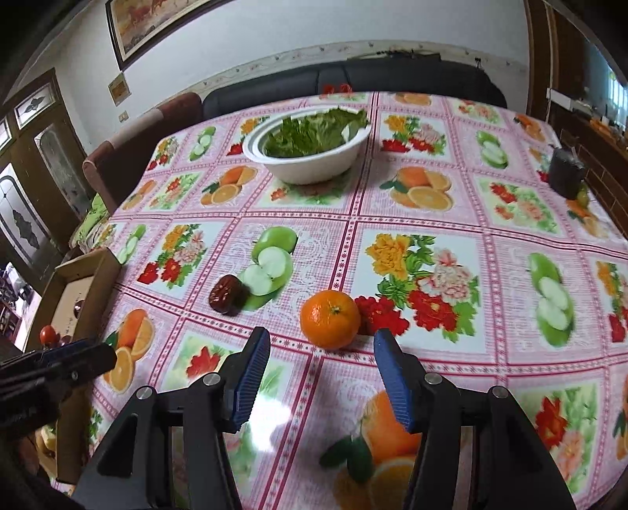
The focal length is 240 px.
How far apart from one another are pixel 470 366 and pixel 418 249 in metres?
0.10

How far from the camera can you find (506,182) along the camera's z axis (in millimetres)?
220

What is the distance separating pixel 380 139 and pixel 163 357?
0.35 m

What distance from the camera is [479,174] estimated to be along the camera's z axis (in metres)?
0.23

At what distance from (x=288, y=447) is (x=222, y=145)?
43.0 cm

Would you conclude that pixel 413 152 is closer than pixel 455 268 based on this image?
No

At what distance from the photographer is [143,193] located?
36.0 centimetres

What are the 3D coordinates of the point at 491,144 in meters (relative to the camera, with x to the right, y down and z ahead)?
(0.252, -0.185, 0.255)

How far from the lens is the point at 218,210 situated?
0.26 meters

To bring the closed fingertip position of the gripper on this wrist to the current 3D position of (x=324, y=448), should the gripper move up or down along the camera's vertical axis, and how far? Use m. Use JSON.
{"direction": "down", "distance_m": 0.063}

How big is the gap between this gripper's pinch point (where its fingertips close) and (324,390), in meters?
0.04

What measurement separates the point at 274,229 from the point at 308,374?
0.450 ft

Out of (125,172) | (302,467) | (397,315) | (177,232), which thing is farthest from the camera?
(125,172)

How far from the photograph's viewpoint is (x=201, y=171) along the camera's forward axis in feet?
1.13

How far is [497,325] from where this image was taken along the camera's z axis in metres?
0.13

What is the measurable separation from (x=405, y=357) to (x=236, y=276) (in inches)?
6.05

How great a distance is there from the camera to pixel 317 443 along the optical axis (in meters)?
0.11

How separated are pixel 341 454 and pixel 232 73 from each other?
190.1 cm

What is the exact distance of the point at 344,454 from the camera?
10.4 centimetres

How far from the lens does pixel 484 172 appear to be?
0.769 feet

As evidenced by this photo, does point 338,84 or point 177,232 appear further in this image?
point 338,84

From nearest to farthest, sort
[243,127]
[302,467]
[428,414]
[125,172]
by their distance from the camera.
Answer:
[428,414]
[302,467]
[243,127]
[125,172]

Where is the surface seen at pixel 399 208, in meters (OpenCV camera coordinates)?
(0.073, -0.057, 0.212)

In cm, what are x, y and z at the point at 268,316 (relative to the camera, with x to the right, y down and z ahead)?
(-3.7, 3.3, 16.9)

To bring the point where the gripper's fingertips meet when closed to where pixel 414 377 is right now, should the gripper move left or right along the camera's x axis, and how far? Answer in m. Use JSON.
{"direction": "right", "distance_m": 0.033}

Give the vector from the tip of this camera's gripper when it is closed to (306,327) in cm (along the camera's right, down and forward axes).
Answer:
(-0.9, -0.3, 0.7)

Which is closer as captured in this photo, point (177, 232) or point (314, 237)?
point (314, 237)
